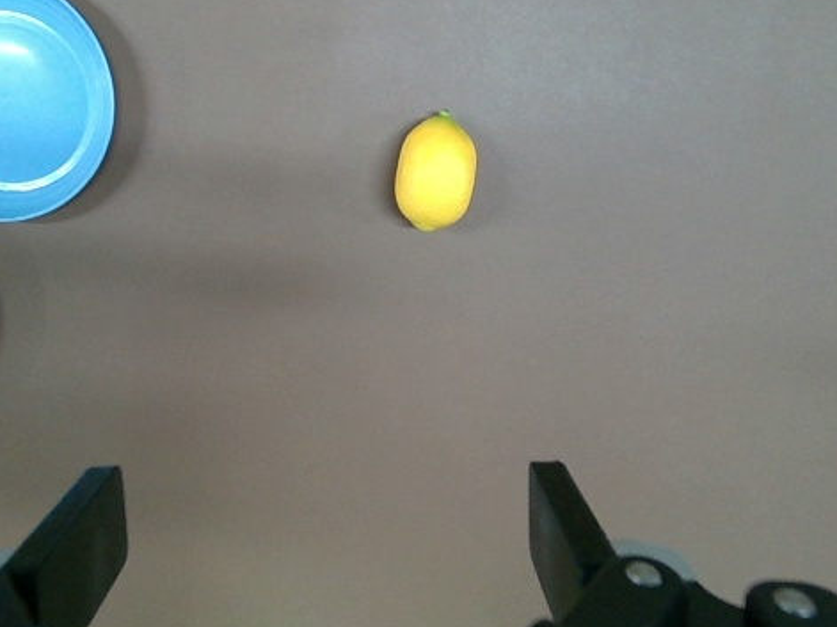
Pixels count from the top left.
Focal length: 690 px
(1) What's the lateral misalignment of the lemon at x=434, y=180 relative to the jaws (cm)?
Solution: right by 5.9
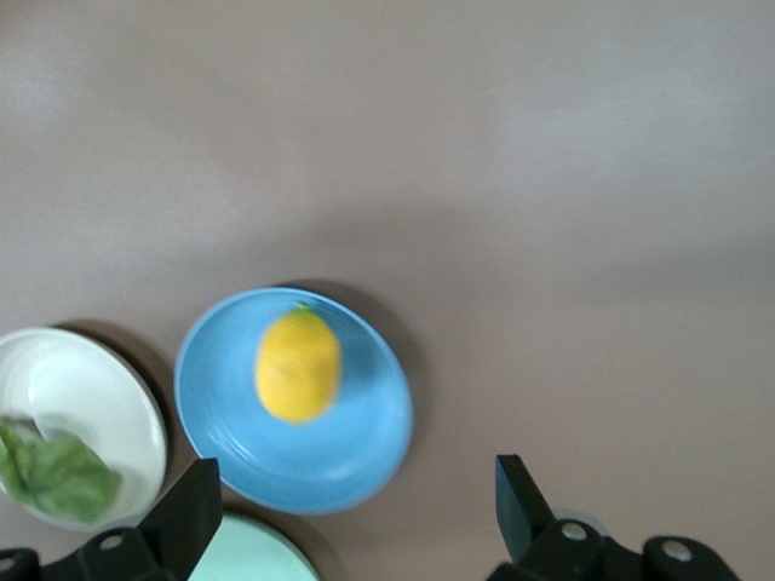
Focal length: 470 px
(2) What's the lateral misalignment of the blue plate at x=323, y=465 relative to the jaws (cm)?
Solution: left by 4.5
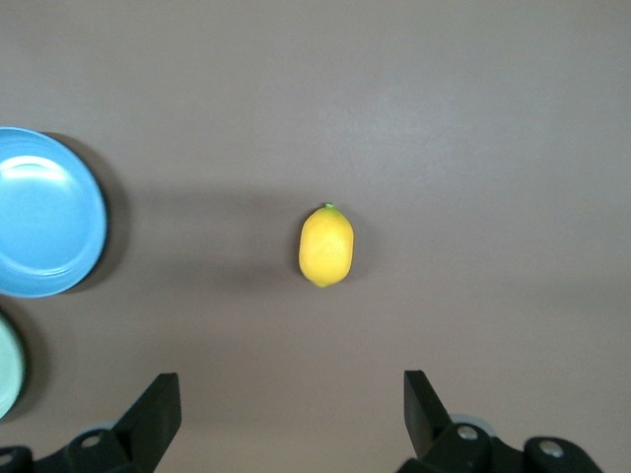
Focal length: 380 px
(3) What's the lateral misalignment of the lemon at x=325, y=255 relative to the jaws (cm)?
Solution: right by 2.2
